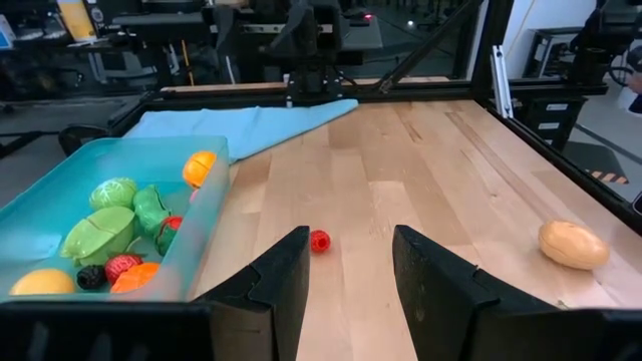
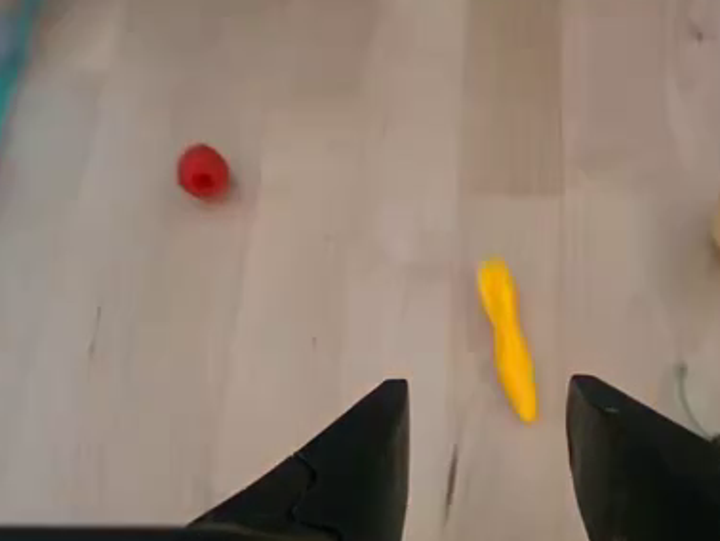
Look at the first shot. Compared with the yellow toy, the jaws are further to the right in the image.
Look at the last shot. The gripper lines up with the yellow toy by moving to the right.
